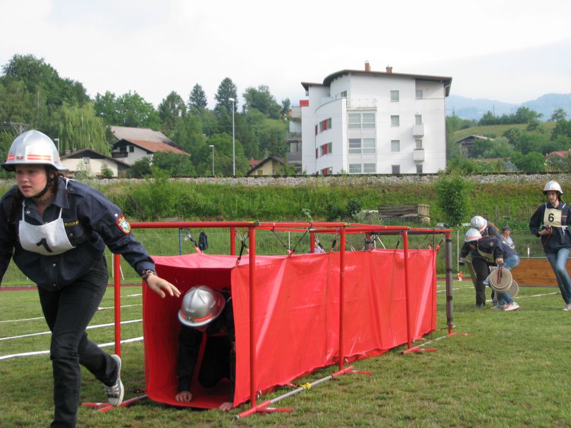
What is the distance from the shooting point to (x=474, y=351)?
817cm

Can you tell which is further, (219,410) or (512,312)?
(512,312)

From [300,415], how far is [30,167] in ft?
9.23

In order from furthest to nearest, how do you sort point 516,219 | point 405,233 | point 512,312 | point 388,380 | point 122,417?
point 516,219 > point 512,312 > point 405,233 > point 388,380 > point 122,417

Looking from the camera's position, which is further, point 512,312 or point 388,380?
point 512,312

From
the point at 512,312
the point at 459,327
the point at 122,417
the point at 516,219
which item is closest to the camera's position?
the point at 122,417

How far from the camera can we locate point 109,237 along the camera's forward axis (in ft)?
15.2

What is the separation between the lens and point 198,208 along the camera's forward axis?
5319cm

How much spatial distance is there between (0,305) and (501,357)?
41.9 ft

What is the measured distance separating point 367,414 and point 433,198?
5015 cm

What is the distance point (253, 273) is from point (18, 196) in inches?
77.1

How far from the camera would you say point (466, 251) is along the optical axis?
13.4 meters

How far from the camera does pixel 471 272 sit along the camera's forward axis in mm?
13812

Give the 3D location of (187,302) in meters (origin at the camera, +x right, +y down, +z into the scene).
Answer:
(-0.84, 0.77, 5.66)

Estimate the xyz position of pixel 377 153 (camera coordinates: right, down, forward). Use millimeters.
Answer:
(10552, -7000, 75250)

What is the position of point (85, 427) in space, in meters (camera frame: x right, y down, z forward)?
(-1.52, 1.63, 4.99)

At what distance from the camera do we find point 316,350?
22.4 ft

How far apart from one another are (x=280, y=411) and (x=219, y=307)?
3.45ft

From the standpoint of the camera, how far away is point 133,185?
5606cm

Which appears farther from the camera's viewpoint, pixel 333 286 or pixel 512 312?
pixel 512 312

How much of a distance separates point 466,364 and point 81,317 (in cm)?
446

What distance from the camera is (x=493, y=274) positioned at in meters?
12.3

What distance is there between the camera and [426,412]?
17.3ft
